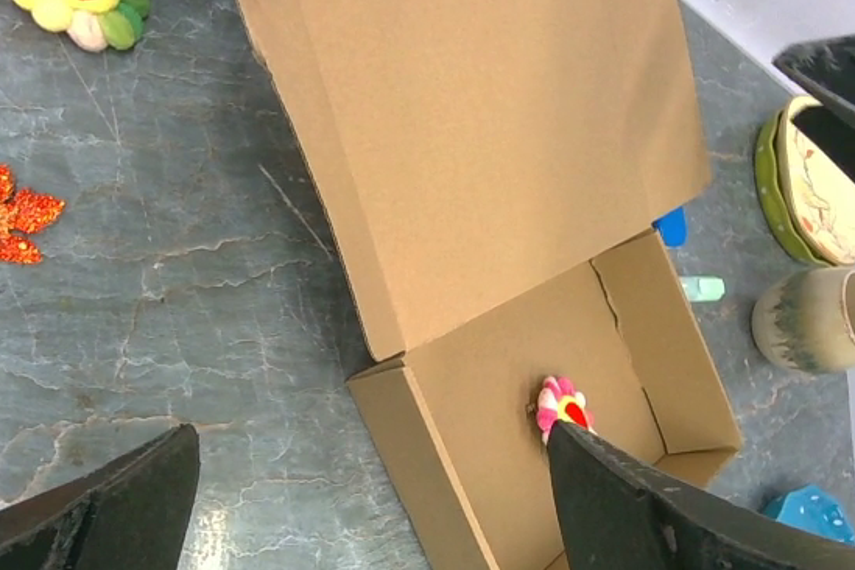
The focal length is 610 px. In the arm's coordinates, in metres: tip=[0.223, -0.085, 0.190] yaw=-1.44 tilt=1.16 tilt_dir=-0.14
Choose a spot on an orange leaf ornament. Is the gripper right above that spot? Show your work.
Orange leaf ornament: at (2, 217)
Spot straight below the gripper: (181, 463)
Offset right in the image ~ -0.089 m
Offset up in the image ~ 0.106 m
Image right, in the arm's axes = (cos(yaw), sin(yaw)) = (cos(-1.44), sin(-1.44)) = (0.130, -0.991)
Image up, in the arm's axes = (-sin(yaw), cos(yaw)) = (0.991, 0.130)
Move = offset right * image right + offset up * image up = -0.089 * (0.130, -0.991) + 0.106 * (0.991, 0.130) = (0.093, 0.102) m
Target = tip + move = (0.223, -0.085) + (0.093, 0.102) = (0.316, 0.017) m
Length of the move = sqrt(0.093**2 + 0.102**2) = 0.138 m
Lined up (within 0.02 m)? 0.138 >= 0.02, so no
